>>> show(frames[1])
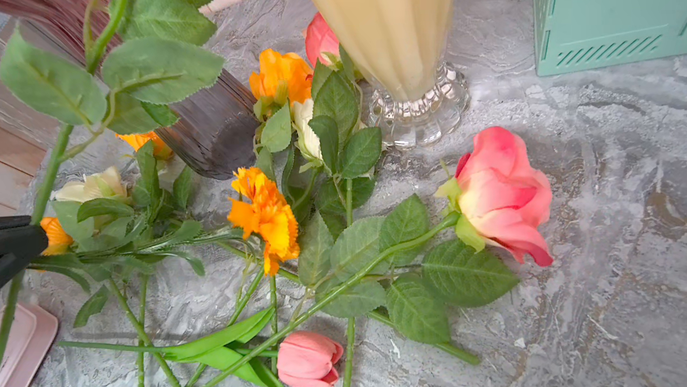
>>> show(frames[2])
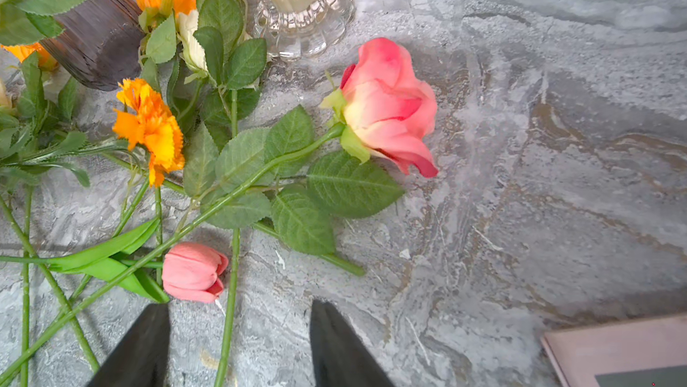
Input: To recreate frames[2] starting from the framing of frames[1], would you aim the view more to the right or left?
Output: right
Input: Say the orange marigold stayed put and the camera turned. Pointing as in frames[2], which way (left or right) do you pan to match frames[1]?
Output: left
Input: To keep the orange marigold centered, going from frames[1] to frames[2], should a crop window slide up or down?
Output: up
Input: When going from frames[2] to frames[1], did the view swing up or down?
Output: up
